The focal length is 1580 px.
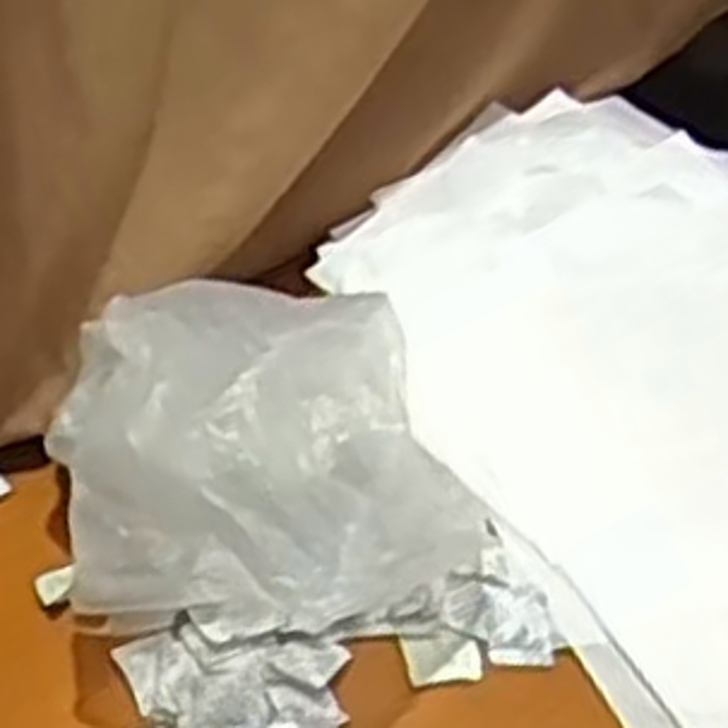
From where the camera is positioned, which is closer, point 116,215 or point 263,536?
point 263,536

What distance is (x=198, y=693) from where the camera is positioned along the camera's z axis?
0.710 m

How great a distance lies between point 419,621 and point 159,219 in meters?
0.242

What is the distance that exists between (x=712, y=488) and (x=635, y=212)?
7.00 inches

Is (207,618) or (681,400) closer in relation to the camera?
(207,618)

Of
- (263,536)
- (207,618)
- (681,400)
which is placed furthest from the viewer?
(681,400)

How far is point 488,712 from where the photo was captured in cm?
72.0

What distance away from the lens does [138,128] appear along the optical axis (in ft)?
2.556

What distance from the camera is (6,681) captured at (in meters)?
0.718

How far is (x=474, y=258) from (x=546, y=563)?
0.596 ft

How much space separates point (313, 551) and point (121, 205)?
22.8cm

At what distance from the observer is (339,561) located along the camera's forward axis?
66.2cm

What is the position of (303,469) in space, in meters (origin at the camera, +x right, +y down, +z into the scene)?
(-0.026, 0.045, 0.676)

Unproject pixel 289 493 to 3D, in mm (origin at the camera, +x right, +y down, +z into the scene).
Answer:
(-32, 55, 669)

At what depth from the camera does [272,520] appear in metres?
0.663

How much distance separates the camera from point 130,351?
0.724 meters

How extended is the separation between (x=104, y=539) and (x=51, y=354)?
0.483 ft

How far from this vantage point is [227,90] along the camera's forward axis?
0.807m

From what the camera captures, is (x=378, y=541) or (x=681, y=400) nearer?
(x=378, y=541)

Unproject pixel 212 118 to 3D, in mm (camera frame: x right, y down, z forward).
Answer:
(-78, -126, 808)

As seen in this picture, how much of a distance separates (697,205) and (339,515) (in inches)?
13.57

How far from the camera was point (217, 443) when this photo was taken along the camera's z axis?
668 millimetres

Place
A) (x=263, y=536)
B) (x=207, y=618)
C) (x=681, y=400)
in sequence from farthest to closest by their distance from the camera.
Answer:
(x=681, y=400) > (x=207, y=618) > (x=263, y=536)
